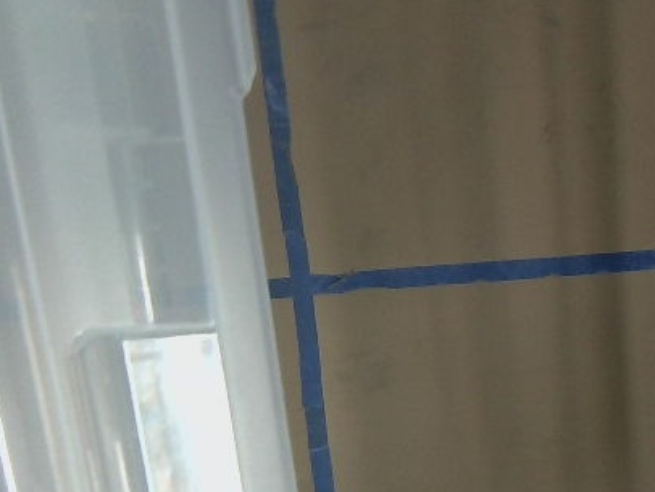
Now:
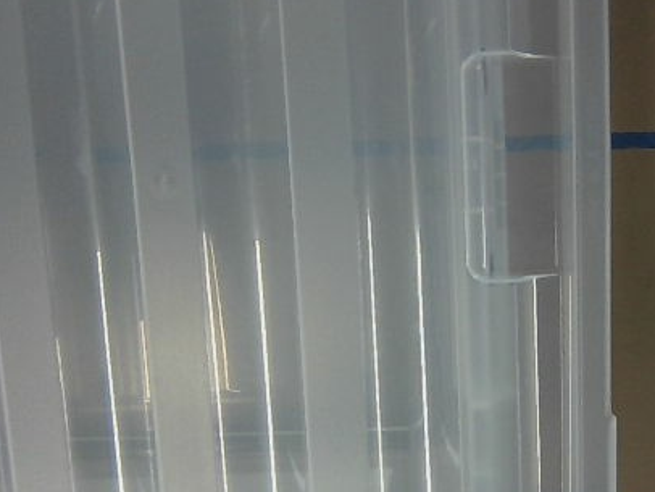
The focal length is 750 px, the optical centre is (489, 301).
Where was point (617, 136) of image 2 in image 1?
[459, 268]
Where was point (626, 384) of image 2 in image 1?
out of view
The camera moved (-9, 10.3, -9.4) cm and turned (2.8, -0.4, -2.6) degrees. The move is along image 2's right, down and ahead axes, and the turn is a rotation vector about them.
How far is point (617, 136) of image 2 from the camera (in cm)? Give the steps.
In image 1: (459, 268)
Lens distortion: small
With the camera's turn undone = (459, 268) rotated by (-2.8, 0.4, 2.6) degrees = (465, 303)
Disparity in y = 303 − 136 = 167 px
Pixels from centre = 303 − 301 = 2 px
Depth = (focal length × move down − pixels from centre × move ahead) ÷ disparity = (750 × 10.3 − 2 × (-9.4)) ÷ 167 = (7725 − (-18.8)) ÷ 167 = 7743.8 ÷ 167 = 46.4 cm
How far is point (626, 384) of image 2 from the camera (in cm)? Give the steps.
In image 1: out of view, so can't triangulate
Depth ≈ 48.4 cm
